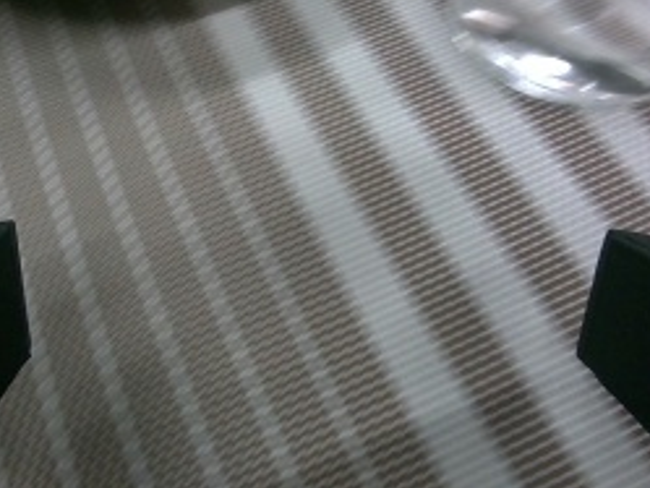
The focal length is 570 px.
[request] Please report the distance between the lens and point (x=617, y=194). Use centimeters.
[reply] 12.9 cm.
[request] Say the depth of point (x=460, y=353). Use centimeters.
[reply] 11.4 cm.
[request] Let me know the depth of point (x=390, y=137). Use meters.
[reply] 0.133 m.
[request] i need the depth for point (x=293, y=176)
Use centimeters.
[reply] 12.8 cm.
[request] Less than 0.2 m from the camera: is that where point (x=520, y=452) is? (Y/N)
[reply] Y.
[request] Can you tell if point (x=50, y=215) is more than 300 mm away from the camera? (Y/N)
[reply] N.
